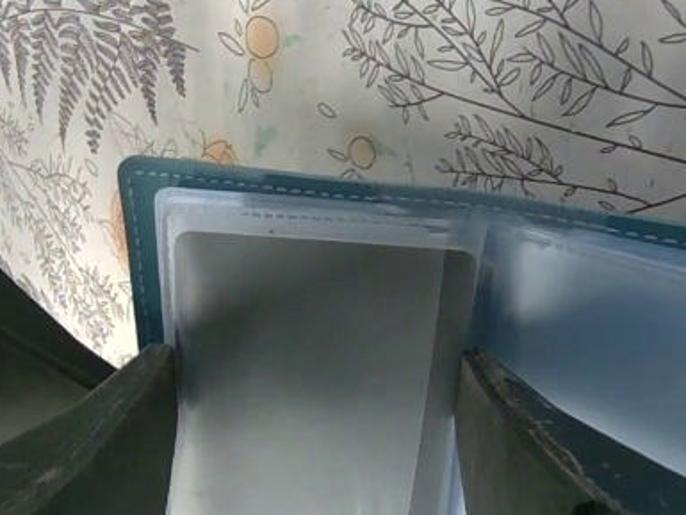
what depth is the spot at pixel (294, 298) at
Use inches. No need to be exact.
roughly 5 in
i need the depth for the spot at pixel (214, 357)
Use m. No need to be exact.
roughly 0.14 m
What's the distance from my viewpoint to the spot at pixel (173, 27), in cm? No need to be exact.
roughly 23 cm
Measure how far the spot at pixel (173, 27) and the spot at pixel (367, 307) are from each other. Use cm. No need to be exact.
roughly 13 cm
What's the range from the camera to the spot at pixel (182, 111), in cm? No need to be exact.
roughly 23 cm
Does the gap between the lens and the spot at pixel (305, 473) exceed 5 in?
yes
